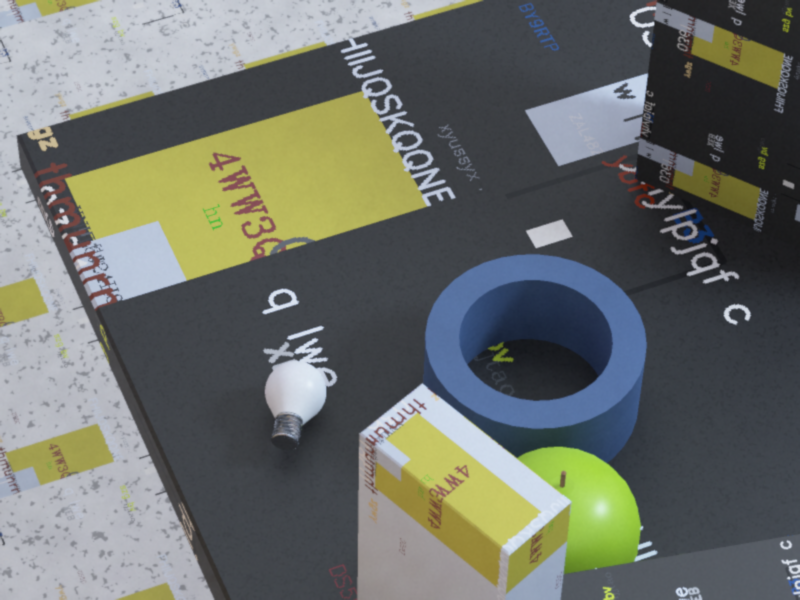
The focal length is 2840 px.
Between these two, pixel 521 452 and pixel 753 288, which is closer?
pixel 521 452

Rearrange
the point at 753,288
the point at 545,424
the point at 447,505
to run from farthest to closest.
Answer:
1. the point at 753,288
2. the point at 545,424
3. the point at 447,505

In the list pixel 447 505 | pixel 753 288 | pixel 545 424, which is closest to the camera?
pixel 447 505

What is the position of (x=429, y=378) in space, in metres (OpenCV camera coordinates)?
(0.015, 0.039, 1.399)

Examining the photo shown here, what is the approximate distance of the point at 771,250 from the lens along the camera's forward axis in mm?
1501

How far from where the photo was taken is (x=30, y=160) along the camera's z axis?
1533 mm

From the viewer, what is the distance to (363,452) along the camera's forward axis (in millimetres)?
1211

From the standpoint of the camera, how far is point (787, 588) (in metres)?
1.278

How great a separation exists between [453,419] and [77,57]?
4.366 ft

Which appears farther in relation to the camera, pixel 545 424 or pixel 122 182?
pixel 122 182

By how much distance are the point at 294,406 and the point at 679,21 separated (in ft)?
0.899

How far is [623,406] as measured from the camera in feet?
4.546

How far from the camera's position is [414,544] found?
122.6 centimetres

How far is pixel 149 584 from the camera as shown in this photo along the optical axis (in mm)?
2135

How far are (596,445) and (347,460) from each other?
124 mm

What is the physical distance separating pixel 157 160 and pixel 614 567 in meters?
0.392

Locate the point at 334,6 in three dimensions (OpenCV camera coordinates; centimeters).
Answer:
(-5.8, -26.1, 252.1)

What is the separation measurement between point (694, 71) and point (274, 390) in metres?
0.270

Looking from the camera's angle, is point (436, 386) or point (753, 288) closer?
point (436, 386)

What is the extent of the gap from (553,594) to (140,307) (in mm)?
336

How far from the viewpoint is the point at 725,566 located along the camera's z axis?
1.284 metres

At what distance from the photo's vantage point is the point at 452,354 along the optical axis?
1.393m

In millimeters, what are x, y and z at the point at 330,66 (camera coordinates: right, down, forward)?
(-39, -130, 1580)
